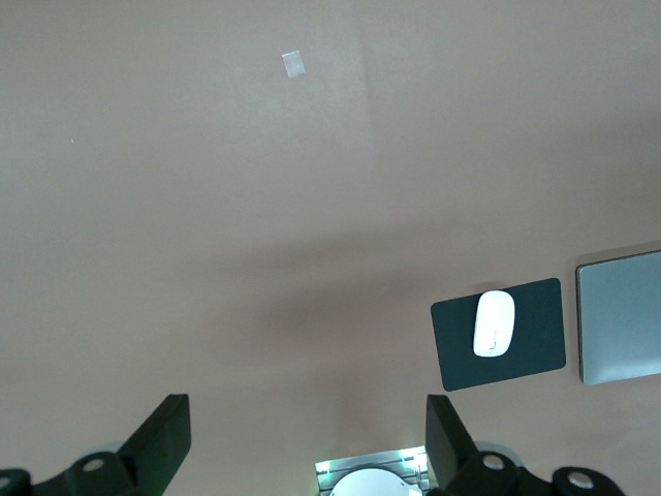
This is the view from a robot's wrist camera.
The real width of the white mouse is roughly 0.059 m.
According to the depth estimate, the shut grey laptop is 0.630 m from the camera.
